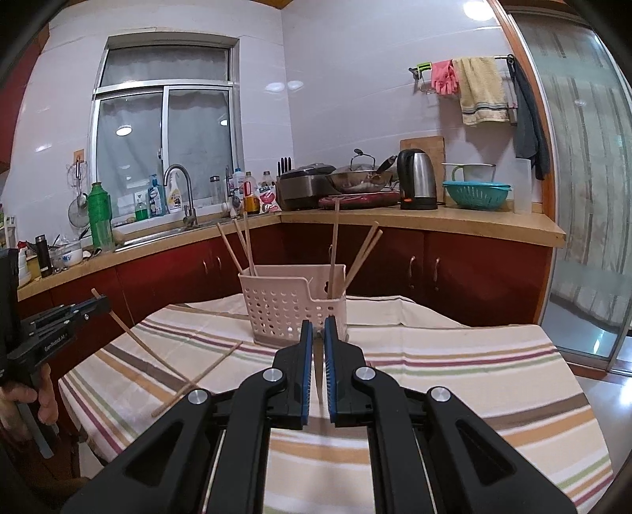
deeper object, the loose chopstick located at 213,365 vs the tap located at 189,192 = tap
the kettle located at 416,184 compared to the wok located at 362,176, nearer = kettle
depth of the wooden counter located at 434,220 (mm) = 609
distance from camera to the teal colander located at 476,193 (mm) = 727
